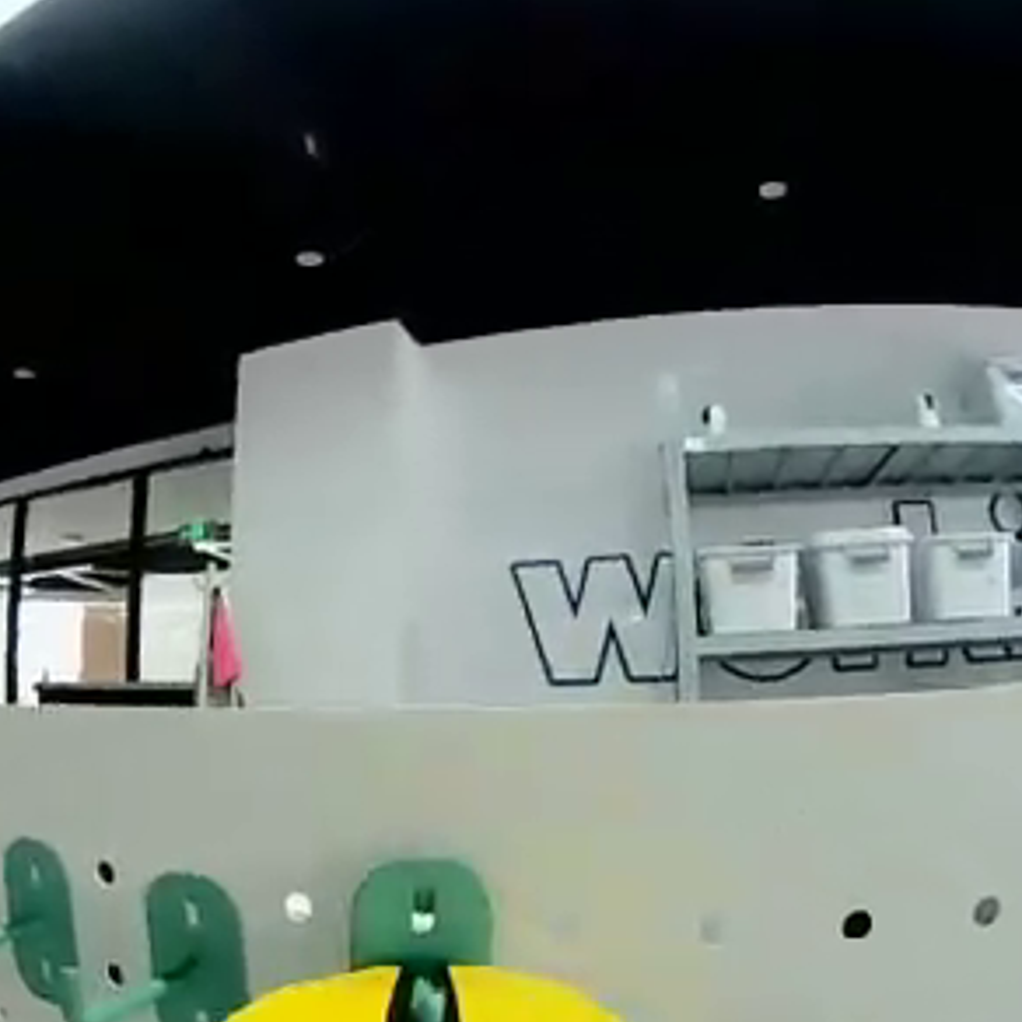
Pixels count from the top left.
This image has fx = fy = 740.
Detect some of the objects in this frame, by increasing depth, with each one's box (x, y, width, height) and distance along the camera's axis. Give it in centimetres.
1. white storage bin: [914, 532, 101, 91]; 164.0 cm
2. white storage bin: [805, 525, 109, 105]; 172.7 cm
3. white storage bin: [696, 539, 106, 95]; 185.3 cm

